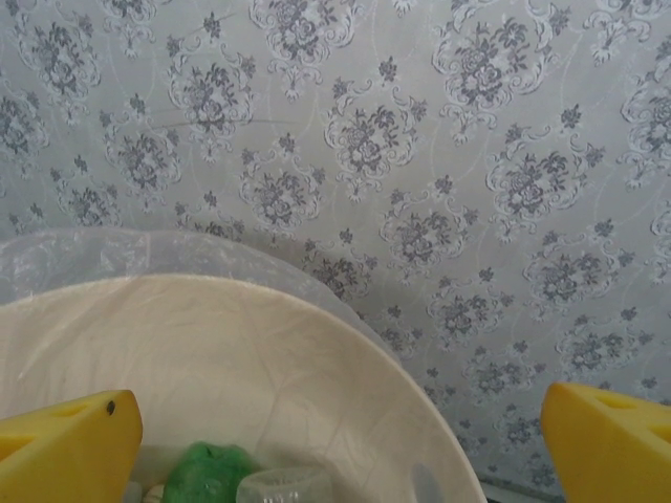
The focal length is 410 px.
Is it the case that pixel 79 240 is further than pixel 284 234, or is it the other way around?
pixel 284 234

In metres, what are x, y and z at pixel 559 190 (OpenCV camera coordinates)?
(0.151, -0.042, 0.276)

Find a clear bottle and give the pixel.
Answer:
[284, 487]

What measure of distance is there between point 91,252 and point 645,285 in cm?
37.1

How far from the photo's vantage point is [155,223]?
14.29 inches

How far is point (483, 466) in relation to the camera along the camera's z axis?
474 mm

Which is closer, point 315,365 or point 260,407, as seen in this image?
point 315,365

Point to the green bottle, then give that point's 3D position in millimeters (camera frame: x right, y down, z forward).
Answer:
[204, 477], at (-96, 165, 296)

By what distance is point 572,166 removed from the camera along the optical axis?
0.870ft

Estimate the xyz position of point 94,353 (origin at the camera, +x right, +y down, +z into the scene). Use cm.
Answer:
(-13.8, 5.8, 23.1)

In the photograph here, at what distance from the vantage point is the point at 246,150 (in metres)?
0.305

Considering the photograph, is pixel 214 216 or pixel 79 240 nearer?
pixel 79 240

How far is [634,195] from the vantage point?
268mm

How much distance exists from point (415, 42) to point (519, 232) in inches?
5.97

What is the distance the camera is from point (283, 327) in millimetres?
240

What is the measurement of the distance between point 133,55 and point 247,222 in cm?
14.4

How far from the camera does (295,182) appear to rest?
31.3 centimetres

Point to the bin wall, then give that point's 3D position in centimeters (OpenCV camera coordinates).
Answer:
(242, 357), at (-6.0, 6.8, 26.1)

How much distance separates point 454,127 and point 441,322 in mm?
174

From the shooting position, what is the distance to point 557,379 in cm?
37.6
